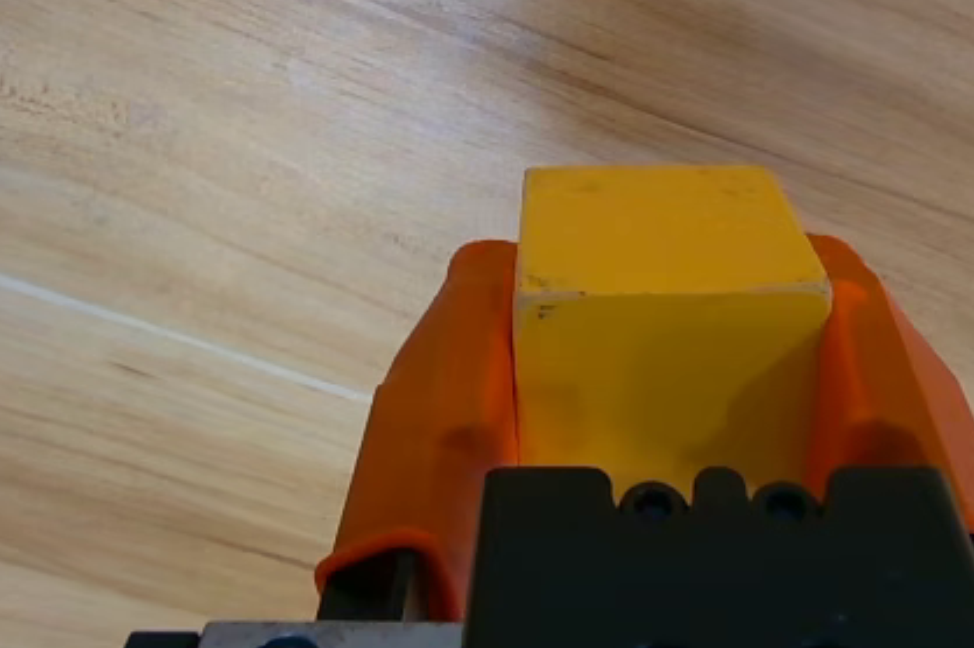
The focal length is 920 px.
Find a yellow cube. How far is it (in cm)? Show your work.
Location: (674, 297)
Opposite edges: (516, 332), (819, 332)
Size in the image = 819 - 516 = 303 px
True size ≈ 3.9 cm
Distance = focal length · true size / size in the image = 920 · 3.9 / 303 = 11.8 cm
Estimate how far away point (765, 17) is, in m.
0.19
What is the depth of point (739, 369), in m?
0.12
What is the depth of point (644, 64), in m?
0.20
